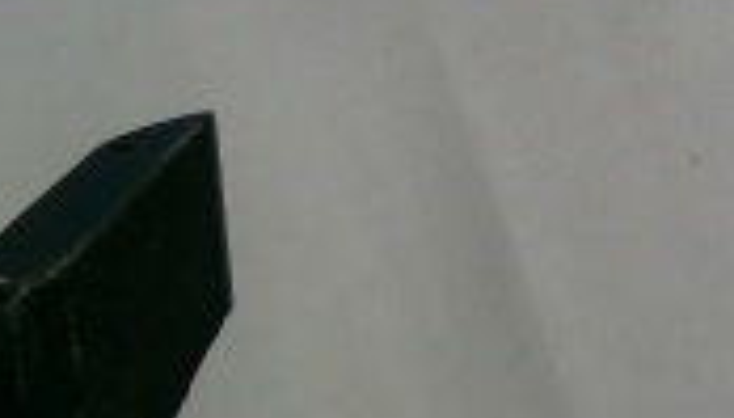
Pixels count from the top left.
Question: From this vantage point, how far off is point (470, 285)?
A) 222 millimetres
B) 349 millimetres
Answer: A

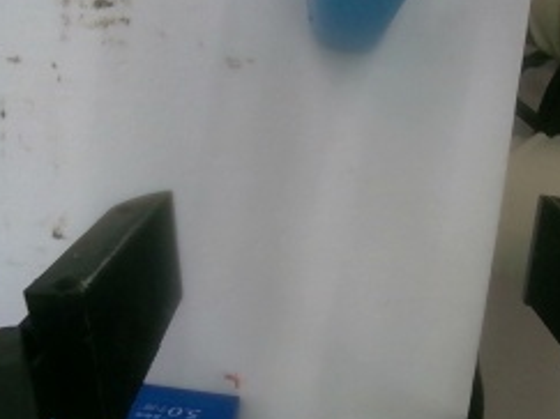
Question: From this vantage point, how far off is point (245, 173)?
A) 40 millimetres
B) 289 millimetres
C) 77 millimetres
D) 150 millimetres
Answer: B

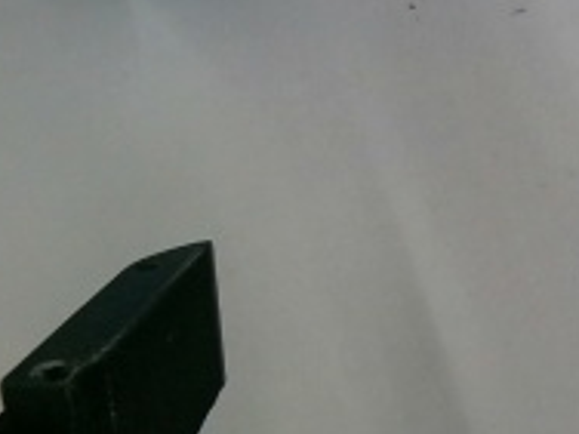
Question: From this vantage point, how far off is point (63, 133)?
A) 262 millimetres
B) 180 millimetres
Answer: A

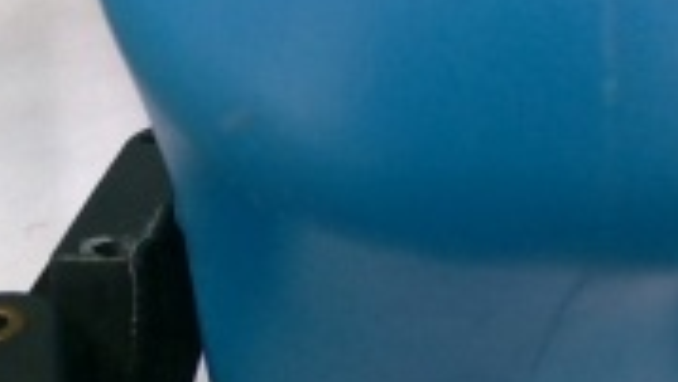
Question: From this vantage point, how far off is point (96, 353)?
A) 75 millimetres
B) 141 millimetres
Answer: A

